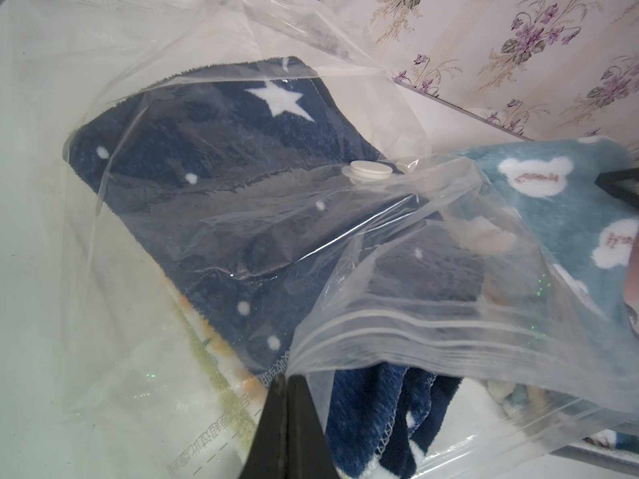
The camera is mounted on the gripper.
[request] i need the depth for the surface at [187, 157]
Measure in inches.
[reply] 8.5
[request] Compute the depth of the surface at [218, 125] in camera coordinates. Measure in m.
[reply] 0.231
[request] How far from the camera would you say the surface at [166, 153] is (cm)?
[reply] 21.2
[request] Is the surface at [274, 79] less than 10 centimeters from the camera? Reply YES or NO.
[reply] NO
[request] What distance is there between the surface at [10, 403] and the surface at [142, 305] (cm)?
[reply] 10.0
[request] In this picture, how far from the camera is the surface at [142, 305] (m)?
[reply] 0.222
